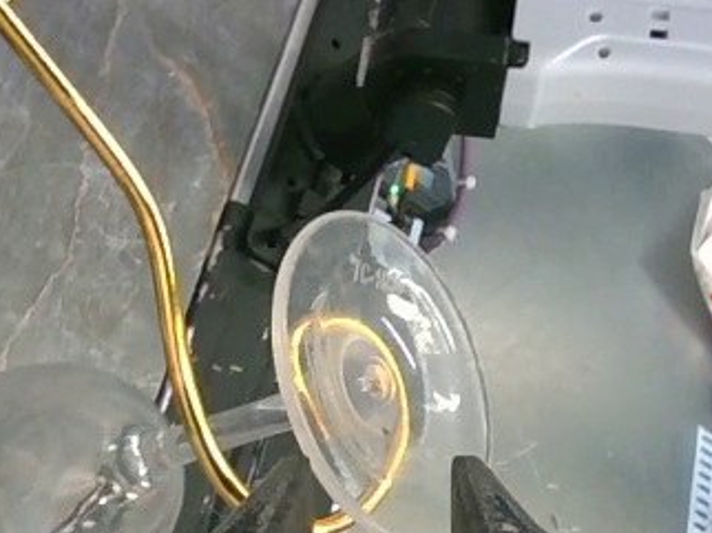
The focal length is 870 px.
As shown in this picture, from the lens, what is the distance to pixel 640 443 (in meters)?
0.657

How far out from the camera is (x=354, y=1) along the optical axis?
54.9 centimetres

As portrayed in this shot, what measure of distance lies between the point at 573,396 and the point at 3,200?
40.5cm

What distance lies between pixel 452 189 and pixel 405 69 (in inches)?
7.04

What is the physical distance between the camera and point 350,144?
0.481 meters

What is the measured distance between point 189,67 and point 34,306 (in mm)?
158

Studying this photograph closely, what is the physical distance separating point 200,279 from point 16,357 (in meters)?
0.102

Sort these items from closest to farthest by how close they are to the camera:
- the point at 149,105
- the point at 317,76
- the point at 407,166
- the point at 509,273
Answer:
the point at 149,105, the point at 317,76, the point at 407,166, the point at 509,273

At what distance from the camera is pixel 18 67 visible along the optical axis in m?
0.415

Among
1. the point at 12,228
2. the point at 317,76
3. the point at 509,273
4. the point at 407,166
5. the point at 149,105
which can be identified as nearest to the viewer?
the point at 12,228

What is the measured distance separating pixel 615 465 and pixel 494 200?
0.721ft

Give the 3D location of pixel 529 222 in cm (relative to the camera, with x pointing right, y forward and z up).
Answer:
(12.6, 62.6, 3.1)

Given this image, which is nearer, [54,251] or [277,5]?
[54,251]

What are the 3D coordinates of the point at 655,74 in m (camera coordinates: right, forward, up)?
(0.133, 0.387, 0.085)

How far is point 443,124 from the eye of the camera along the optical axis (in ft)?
1.358

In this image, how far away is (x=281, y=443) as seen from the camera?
0.454 meters

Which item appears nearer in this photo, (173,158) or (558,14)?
(558,14)

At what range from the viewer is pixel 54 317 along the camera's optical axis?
1.303 feet

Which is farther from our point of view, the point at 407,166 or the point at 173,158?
the point at 407,166

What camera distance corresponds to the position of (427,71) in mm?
402

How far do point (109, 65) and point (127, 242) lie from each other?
9.0 centimetres

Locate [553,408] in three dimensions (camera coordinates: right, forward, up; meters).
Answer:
(0.140, 0.601, -0.100)

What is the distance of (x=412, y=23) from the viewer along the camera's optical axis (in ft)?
1.315
